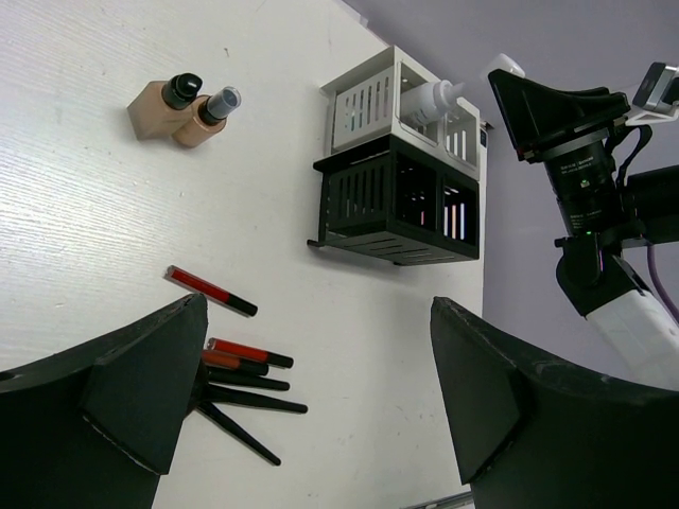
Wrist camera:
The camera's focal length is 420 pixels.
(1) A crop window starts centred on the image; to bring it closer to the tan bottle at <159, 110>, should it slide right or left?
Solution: left
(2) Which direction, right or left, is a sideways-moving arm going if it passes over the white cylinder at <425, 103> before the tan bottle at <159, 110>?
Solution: left
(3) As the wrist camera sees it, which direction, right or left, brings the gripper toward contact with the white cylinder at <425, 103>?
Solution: right
